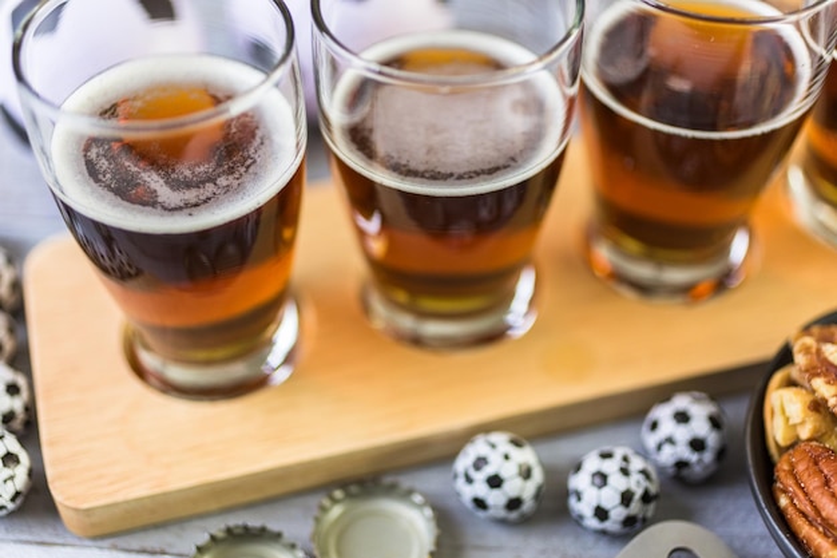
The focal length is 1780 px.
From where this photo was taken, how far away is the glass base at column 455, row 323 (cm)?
49.3 centimetres from the camera.

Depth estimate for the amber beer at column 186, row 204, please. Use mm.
Maybe 430 millimetres.

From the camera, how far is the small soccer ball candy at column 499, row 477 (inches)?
That's 17.9 inches.

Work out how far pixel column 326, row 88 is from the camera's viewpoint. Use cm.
45.0 centimetres from the camera.

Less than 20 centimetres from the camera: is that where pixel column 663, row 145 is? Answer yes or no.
no

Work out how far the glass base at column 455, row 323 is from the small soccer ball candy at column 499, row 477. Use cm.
Estimated: 5.6 centimetres.

